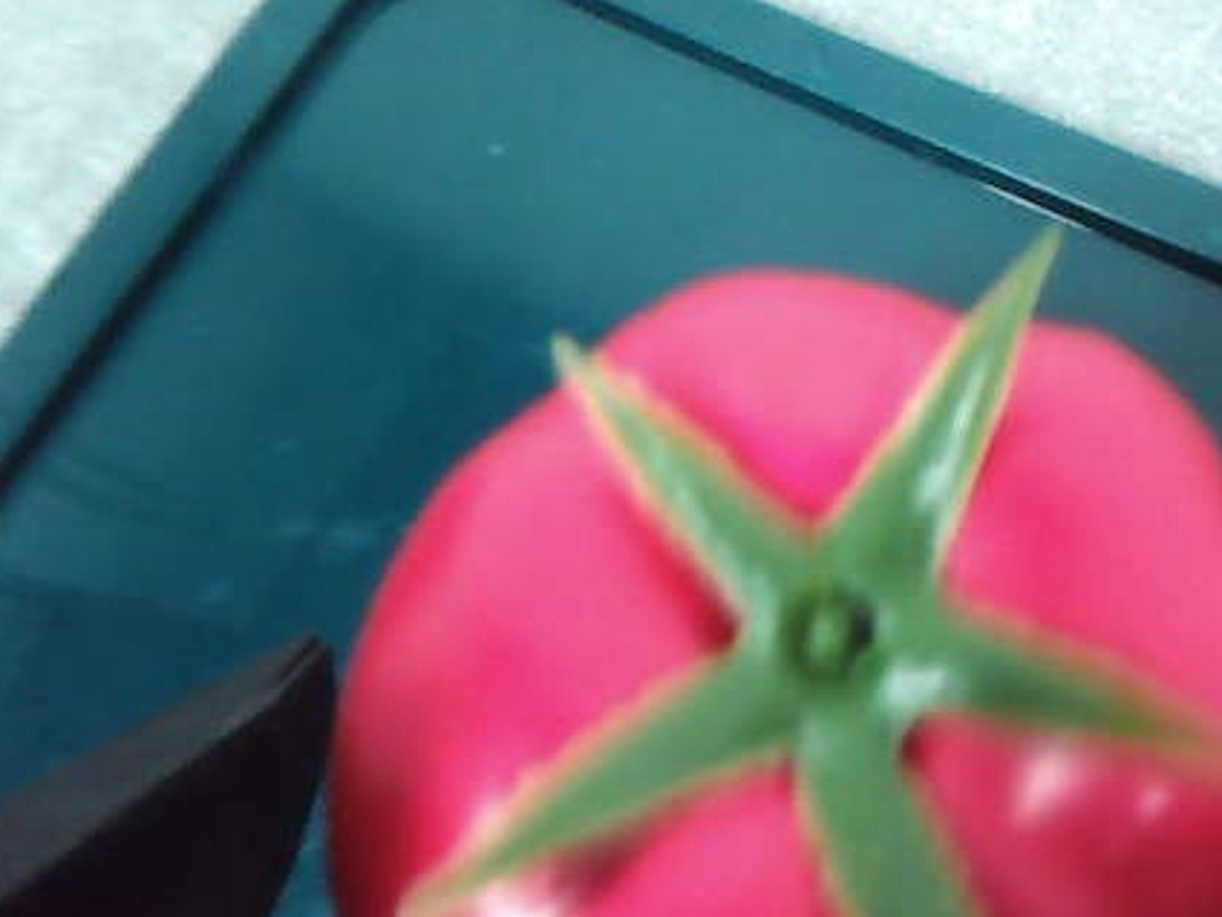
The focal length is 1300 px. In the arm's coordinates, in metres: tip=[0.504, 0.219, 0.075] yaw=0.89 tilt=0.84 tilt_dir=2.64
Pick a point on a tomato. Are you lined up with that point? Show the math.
Tomato: pixel (690, 785)
Spot straight below the gripper: (796, 674)
Error right in the image: about 0.000 m
Error up in the image: about -0.016 m
Image right, in the arm's axes = (cos(yaw), sin(yaw)) = (cos(0.89), sin(0.89)) = (0.629, 0.777)
Image up, in the arm's axes = (-sin(yaw), cos(yaw)) = (-0.777, 0.629)
Move = error right * image right + error up * image up = 0.000 * (0.629, 0.777) + (-0.016) * (-0.777, 0.629) = (0.012, -0.010) m
Goal = tip + move = (0.504, 0.219) + (0.012, -0.010) = (0.516, 0.209) m
Length of the move = sqrt(0.012^2 + (-0.010)^2) = 0.016 m
Lined up (within 0.02 m)? 0.016 < 0.02, so yes
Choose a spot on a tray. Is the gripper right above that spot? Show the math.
Tray: pixel (485, 128)
Spot straight below the gripper: (796, 674)
Error right in the image: about -0.050 m
Error up in the image: about 0.083 m
Image right, in the arm's axes = (cos(yaw), sin(yaw)) = (cos(0.89), sin(0.89)) = (0.629, 0.777)
Image up, in the arm's axes = (-sin(yaw), cos(yaw)) = (-0.777, 0.629)
Move = error right * image right + error up * image up = -0.050 * (0.629, 0.777) + 0.083 * (-0.777, 0.629) = (-0.096, 0.013) m
Goal = tip + move = (0.504, 0.219) + (-0.096, 0.013) = (0.408, 0.232) m
Length of the move = sqrt((-0.096)^2 + 0.013^2) = 0.097 m
Lined up (within 0.02 m)? 0.097 >= 0.02, so no
